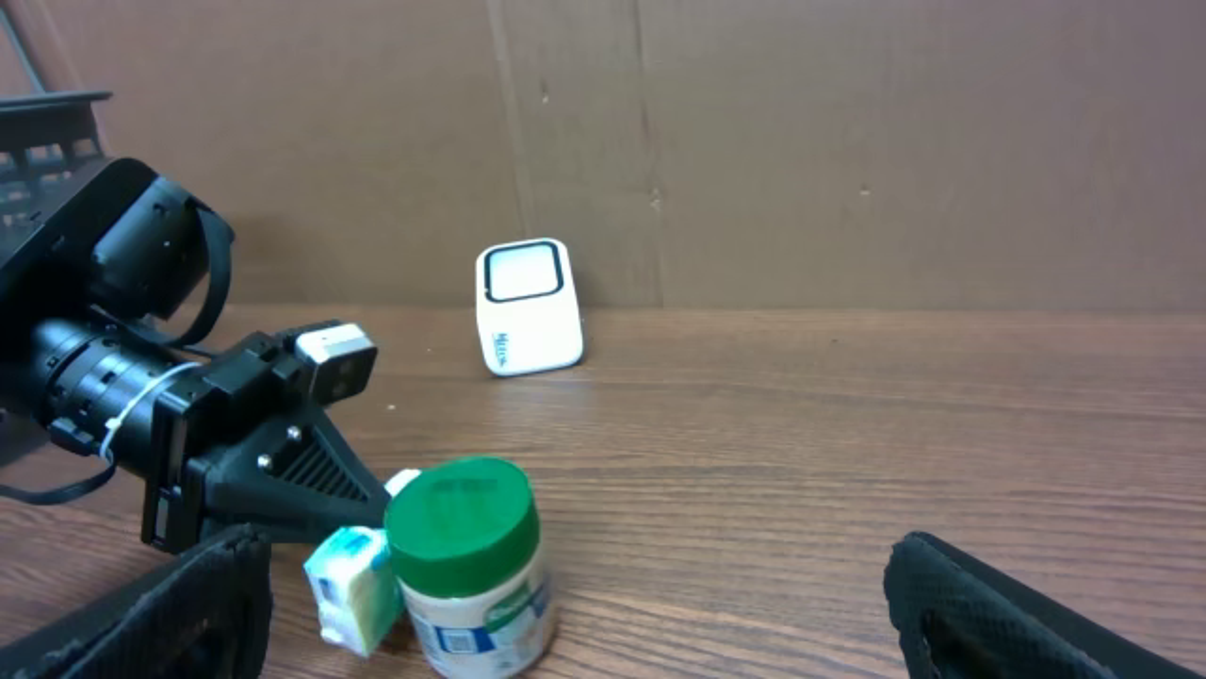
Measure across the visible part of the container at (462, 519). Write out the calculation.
Actual size ≈ 6.0 cm
Edge pixels: (402, 584), (544, 556)
Apparent size = sqrt((544 - 402)^2 + (584 - 556)^2) = 145 px
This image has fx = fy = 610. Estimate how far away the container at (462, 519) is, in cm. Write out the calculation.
Depth = focal length * actual size / apparent size = 610 * 6.0 / 145 = 25.2 cm
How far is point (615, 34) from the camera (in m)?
0.554
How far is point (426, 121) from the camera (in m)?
0.654
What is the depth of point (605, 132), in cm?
59.6
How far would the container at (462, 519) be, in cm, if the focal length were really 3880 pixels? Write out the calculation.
Depth = focal length * actual size / apparent size = 3880 * 6.0 / 145 = 160.6 cm
